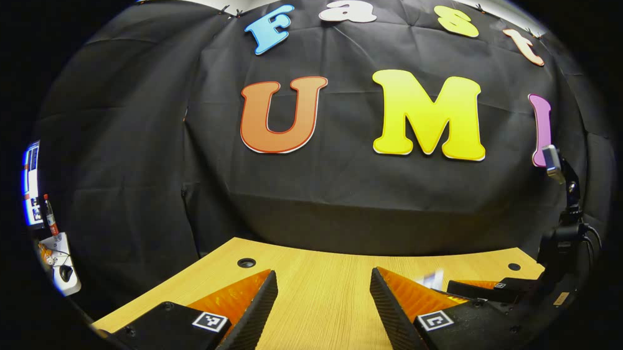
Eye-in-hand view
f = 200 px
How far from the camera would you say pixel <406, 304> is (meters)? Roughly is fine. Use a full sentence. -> Looking through the camera, pixel <406, 304> is about 0.08 meters away.
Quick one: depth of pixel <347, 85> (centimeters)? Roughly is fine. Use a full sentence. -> The camera sees pixel <347, 85> at a depth of 51 centimeters.
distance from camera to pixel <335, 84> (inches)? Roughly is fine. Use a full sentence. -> In camera coordinates, pixel <335, 84> has a depth of 20 inches.
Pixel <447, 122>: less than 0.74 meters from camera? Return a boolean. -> true
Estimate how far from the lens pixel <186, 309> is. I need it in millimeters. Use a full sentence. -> The estimated depth of pixel <186, 309> from the camera is 61 millimeters.
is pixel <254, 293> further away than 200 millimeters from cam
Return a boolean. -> false
